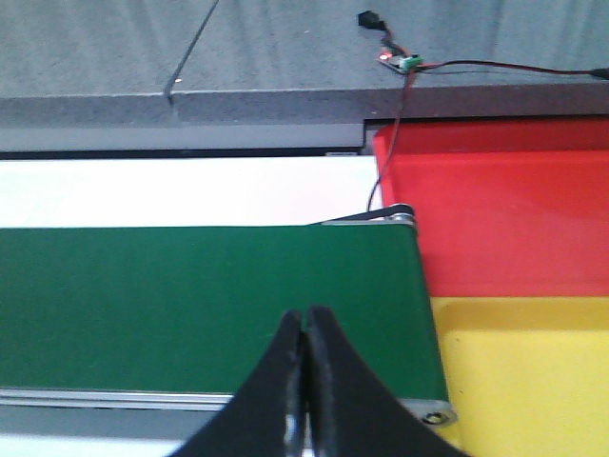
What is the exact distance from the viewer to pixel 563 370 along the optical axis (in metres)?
0.362

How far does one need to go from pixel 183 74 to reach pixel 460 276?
1.258 feet

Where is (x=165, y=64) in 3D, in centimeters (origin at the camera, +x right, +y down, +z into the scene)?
(-16.9, -18.9, 58.3)

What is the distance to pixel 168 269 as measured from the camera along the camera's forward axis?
36.8 centimetres

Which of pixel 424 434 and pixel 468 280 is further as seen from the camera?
pixel 468 280

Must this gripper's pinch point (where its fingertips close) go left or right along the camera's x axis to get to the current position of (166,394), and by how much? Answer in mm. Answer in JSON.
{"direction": "left", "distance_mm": 88}

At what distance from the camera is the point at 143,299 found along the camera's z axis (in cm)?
34.9

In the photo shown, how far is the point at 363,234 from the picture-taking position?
0.383 metres

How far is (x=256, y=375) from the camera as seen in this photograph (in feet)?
0.270

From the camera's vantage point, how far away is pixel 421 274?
35.2cm

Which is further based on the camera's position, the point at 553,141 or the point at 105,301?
the point at 553,141

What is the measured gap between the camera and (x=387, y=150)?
1.777ft

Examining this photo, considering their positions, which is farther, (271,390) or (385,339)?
(385,339)

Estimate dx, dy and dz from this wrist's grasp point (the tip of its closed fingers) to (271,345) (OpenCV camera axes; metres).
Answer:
(-0.009, -0.007, -0.023)

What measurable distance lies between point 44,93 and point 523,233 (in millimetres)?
544

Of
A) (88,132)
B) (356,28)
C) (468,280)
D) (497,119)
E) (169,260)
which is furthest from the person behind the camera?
(356,28)

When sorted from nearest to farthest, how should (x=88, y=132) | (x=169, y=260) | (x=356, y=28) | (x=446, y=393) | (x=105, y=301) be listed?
(x=446, y=393) < (x=105, y=301) < (x=169, y=260) < (x=88, y=132) < (x=356, y=28)

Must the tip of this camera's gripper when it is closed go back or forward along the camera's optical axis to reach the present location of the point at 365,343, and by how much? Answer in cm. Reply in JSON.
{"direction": "forward", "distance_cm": 19.5}

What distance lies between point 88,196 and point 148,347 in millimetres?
300

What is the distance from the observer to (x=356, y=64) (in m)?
0.556

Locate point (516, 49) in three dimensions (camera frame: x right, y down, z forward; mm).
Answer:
(255, -199, 562)

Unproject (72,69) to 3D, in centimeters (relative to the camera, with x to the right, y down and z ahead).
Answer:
(-28.3, -18.2, 58.4)

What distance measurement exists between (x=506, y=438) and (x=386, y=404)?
1.027 feet

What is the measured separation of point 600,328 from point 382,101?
0.300 m

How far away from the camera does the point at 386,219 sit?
1.313ft

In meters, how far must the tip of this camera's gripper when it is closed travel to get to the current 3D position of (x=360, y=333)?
0.209

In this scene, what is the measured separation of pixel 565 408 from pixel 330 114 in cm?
35.7
